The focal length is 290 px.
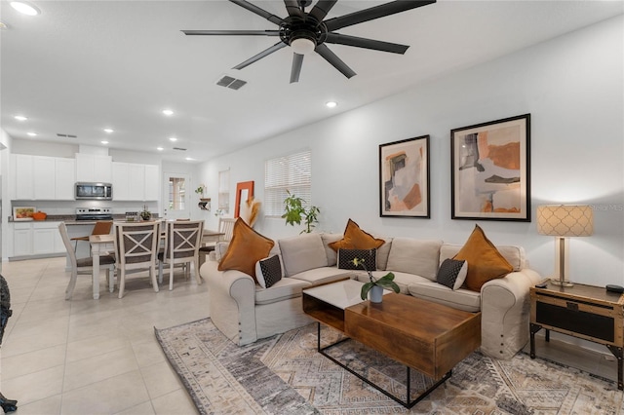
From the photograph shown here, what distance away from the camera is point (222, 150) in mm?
7664

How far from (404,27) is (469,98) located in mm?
1336

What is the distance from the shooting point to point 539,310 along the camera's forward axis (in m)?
2.37

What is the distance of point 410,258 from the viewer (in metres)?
3.44

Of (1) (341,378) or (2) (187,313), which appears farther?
(2) (187,313)

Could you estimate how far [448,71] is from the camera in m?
3.34

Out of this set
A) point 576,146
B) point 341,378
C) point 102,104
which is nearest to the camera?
point 341,378

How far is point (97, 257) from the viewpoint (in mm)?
3885

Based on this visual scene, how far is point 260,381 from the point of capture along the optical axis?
2076 millimetres

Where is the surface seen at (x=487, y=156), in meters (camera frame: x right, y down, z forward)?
(1.90, -0.55, 3.11)

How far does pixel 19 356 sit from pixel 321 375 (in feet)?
8.28

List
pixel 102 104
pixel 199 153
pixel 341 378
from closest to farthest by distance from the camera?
pixel 341 378 < pixel 102 104 < pixel 199 153

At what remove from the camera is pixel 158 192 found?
8.09 metres

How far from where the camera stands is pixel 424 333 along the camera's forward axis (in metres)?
1.79

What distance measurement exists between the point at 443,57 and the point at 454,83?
53cm

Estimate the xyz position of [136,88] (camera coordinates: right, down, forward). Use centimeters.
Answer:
(-225, -153, 369)

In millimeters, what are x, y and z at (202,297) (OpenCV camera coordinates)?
(-1520, 1250, 3998)

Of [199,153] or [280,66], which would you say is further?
[199,153]

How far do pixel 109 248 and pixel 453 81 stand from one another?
4.95 metres

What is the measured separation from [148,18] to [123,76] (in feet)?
4.40

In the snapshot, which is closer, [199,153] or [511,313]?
[511,313]

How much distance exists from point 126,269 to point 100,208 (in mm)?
4539

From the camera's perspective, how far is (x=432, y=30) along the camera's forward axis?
2506 millimetres
